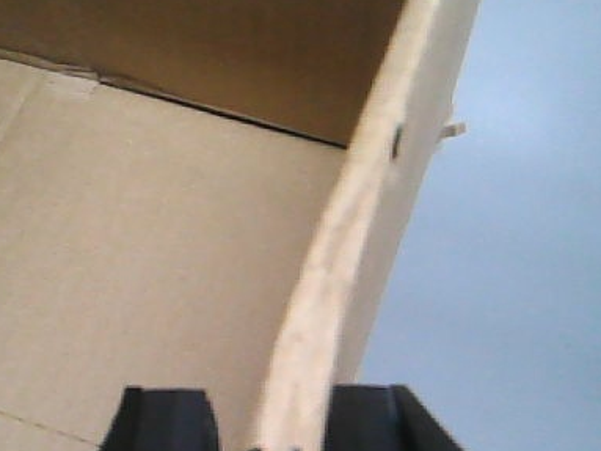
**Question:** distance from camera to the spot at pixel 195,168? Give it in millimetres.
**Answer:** About 333 millimetres from the camera.

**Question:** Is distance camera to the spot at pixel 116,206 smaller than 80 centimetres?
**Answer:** Yes.

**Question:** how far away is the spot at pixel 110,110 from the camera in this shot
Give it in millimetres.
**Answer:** I'd say 346 millimetres.

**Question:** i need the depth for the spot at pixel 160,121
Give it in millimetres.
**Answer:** Its depth is about 344 millimetres.

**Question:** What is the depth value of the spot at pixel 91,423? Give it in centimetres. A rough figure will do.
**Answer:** 28 centimetres.

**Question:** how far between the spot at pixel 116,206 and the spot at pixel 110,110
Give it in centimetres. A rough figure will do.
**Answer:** Estimated: 5 centimetres.

